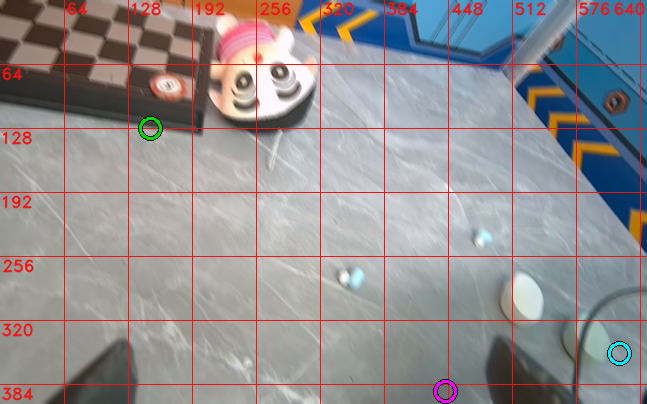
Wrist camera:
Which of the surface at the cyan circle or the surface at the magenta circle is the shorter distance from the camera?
the surface at the magenta circle
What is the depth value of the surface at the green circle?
40.5 centimeters
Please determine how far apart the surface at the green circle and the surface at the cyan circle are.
63.8 centimeters
